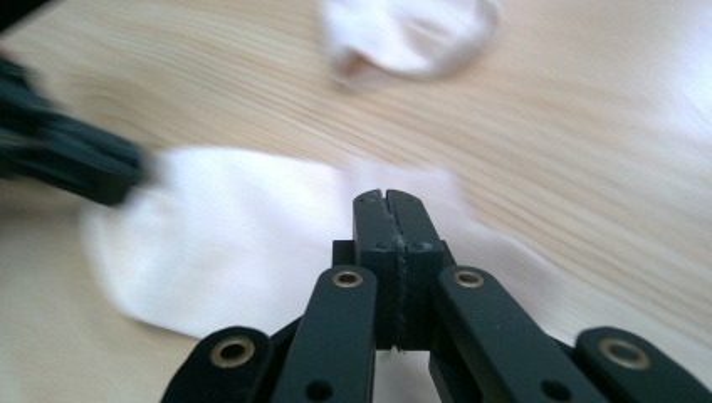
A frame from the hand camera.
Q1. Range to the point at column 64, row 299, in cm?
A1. roughly 15.5 centimetres

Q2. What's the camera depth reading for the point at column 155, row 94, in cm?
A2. roughly 22.4 centimetres

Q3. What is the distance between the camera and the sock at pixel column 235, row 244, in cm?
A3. roughly 15.1 centimetres

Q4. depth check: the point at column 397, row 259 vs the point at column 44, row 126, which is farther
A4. the point at column 44, row 126

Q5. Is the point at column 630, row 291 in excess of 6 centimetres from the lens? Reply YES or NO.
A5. YES

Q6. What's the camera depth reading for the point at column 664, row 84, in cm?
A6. roughly 15.1 centimetres

